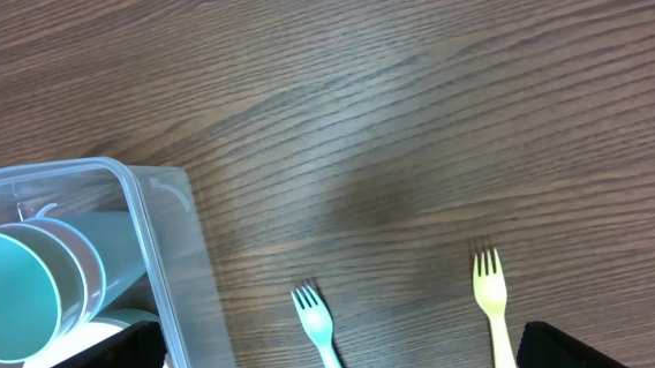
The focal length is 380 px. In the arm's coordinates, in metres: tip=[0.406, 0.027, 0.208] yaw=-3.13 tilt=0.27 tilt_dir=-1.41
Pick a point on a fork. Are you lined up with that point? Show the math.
Fork: pixel (317, 322)
Going straight down, the gripper lands at: (348, 208)
Error right in the image ≈ -0.024 m
Error up in the image ≈ -0.097 m
Image right, in the arm's axes = (cos(yaw), sin(yaw)) = (cos(-3.13), sin(-3.13)) = (-1.000, -0.012)
Image up, in the arm's axes = (-sin(yaw), cos(yaw)) = (0.012, -1.000)
Move = error right × image right + error up × image up = -0.024 × (-1.000, -0.012) + (-0.097) × (0.012, -1.000) = (0.023, 0.097) m
New position = tip + move = (0.406, 0.027) + (0.023, 0.097) = (0.429, 0.124) m
Length of the move = √(0.023² + 0.097²) = 0.100 m
Lined up (within 0.02 m)? 0.100 ≥ 0.02, so no
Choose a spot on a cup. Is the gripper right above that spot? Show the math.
Cup: pixel (14, 294)
Going straight down, the gripper lands at: (348, 208)
Error right in the image ≈ -0.188 m
Error up in the image ≈ -0.036 m
Image right, in the arm's axes = (cos(yaw), sin(yaw)) = (cos(-3.13), sin(-3.13)) = (-1.000, -0.012)
Image up, in the arm's axes = (-sin(yaw), cos(yaw)) = (0.012, -1.000)
Move = error right × image right + error up × image up = -0.188 × (-1.000, -0.012) + (-0.036) × (0.012, -1.000) = (0.188, 0.038) m
New position = tip + move = (0.406, 0.027) + (0.188, 0.038) = (0.594, 0.065) m
Length of the move = √(0.188² + 0.038²) = 0.192 m
Lined up (within 0.02 m)? 0.192 ≥ 0.02, so no
